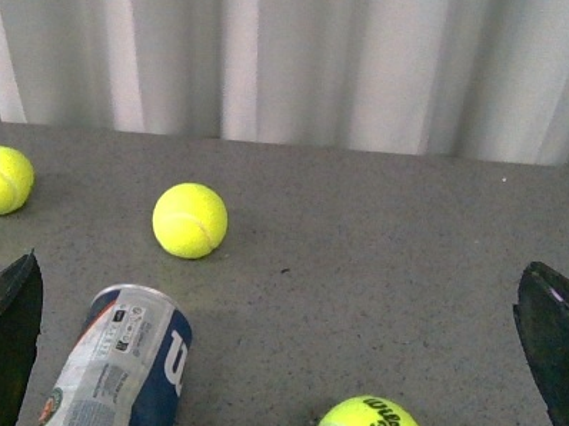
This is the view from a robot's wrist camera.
> What's the along-axis gap between the gripper tips and the tennis can?
[A] 0.18 m
[B] 0.12 m
[B]
> What planar move lines the claw up with the tennis can, no forward motion?
[A] left 0.07 m, down 0.21 m
[B] left 0.07 m, up 0.21 m
[C] right 0.07 m, up 0.21 m
[D] right 0.07 m, down 0.21 m
[A]
